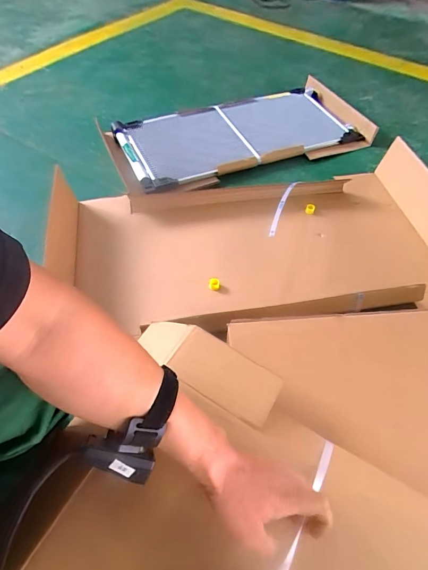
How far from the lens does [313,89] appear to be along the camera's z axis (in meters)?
1.214

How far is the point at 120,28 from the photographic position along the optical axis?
5.369 ft

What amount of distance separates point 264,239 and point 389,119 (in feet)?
2.174

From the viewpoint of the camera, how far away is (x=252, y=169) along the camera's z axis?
102.7 centimetres

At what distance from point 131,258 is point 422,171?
0.766 m

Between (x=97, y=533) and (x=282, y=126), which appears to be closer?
(x=97, y=533)

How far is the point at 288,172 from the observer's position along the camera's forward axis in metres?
1.048

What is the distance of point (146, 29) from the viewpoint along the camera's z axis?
1.556 m

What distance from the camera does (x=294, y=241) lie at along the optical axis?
883 mm

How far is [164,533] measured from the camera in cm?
39.8

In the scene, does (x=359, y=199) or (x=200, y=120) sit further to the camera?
(x=200, y=120)

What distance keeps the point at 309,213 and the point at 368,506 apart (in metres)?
0.672

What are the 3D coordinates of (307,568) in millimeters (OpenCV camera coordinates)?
(107, 327, 401)

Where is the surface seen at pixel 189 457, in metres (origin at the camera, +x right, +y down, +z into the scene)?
(-0.024, 0.167, 0.338)

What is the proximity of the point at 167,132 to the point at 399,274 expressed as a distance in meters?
0.793

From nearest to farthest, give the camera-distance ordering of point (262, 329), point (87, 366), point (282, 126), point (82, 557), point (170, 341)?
point (87, 366), point (82, 557), point (170, 341), point (262, 329), point (282, 126)

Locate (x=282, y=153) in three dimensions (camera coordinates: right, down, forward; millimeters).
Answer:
(205, -394, 1038)

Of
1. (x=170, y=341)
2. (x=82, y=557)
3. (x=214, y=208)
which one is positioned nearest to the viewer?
(x=82, y=557)

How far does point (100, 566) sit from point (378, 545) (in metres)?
0.319

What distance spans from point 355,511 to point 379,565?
0.178ft

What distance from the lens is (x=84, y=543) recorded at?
1.279 ft

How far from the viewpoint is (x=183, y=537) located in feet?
1.300

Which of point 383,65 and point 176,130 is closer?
point 176,130
